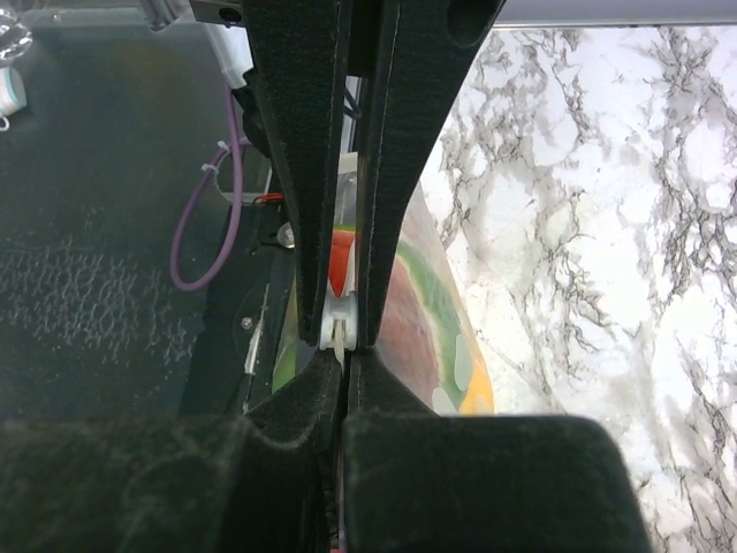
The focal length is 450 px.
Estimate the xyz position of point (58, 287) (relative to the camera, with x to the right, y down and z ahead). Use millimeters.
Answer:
(-339, 8, 482)

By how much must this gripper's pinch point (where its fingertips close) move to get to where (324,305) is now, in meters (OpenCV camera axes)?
(-0.006, -0.013, -0.039)

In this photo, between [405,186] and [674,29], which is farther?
[674,29]

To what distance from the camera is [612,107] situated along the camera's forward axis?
509mm

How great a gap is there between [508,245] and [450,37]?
39.4 centimetres

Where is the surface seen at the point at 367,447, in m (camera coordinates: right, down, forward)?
(0.000, 0.012, 0.031)

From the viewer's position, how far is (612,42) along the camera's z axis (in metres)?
0.55

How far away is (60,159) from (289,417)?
25.02 inches

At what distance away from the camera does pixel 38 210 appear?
52.9 centimetres

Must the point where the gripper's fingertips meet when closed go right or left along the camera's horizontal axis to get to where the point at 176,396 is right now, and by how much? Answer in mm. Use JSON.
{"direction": "left", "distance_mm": 176}

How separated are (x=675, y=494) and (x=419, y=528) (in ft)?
1.40

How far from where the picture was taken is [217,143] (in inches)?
21.24

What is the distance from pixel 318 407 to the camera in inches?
3.26

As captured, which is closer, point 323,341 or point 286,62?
point 286,62

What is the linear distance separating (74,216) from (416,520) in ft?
2.00

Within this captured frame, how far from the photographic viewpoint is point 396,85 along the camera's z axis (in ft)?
0.26

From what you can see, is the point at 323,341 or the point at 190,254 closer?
the point at 323,341

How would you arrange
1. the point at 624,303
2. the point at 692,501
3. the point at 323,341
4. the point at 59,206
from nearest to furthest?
the point at 323,341, the point at 692,501, the point at 624,303, the point at 59,206

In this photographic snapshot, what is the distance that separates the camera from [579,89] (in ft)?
1.72

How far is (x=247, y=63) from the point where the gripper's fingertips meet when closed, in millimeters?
301

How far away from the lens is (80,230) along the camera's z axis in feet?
1.67

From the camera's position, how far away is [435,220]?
18.52 inches

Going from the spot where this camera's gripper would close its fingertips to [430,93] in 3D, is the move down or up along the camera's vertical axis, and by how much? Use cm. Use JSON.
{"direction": "up", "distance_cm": 5.3}

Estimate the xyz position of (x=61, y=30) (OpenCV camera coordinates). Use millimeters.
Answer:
(-462, -371, 664)

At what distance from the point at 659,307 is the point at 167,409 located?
463 millimetres

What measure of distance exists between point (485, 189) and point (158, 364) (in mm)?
375

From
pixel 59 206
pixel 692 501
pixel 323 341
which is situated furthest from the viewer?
pixel 59 206
